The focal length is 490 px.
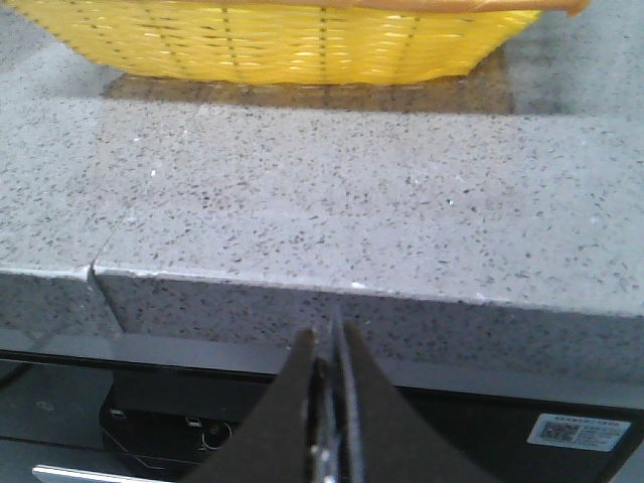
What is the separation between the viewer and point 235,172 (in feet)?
0.724

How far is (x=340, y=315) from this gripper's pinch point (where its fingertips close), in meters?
0.060

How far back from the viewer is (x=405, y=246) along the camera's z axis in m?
0.180

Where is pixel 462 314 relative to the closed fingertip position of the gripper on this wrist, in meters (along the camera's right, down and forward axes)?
(0.045, -0.004, 0.049)

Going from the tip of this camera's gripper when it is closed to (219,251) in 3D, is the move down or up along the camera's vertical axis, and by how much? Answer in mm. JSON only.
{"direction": "up", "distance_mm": 24}

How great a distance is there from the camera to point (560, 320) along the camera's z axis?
0.160 meters

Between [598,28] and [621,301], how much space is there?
231 mm

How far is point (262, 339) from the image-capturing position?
7.59 inches

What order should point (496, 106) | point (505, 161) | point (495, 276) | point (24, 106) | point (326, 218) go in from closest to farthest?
point (495, 276) → point (326, 218) → point (505, 161) → point (496, 106) → point (24, 106)

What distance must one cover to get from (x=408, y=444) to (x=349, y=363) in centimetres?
2.6

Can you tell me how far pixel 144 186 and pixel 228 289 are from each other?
0.073 meters

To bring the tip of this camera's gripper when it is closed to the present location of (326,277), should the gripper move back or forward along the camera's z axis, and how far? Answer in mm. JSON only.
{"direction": "forward", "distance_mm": 55}

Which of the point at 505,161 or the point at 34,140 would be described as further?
the point at 34,140

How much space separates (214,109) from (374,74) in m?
0.087

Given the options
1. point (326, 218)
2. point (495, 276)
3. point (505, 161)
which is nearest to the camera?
point (495, 276)

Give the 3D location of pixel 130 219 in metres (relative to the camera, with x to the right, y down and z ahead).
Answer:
(-0.076, -0.004, 0.200)

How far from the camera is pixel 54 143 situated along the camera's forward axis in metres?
0.248

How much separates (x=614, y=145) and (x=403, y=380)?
0.138 metres

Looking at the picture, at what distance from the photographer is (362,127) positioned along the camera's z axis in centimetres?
24.3

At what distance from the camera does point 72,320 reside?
0.199 meters

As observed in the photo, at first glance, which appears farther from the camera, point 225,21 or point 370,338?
point 225,21

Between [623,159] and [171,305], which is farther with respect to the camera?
[623,159]

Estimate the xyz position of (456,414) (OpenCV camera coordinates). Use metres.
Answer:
(0.058, 0.077, 0.209)

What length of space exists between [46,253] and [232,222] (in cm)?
7.0

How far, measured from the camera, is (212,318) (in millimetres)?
188

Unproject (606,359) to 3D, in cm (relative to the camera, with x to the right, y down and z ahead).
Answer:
(9.8, 4.4, 17.0)

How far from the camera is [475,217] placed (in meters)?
0.189
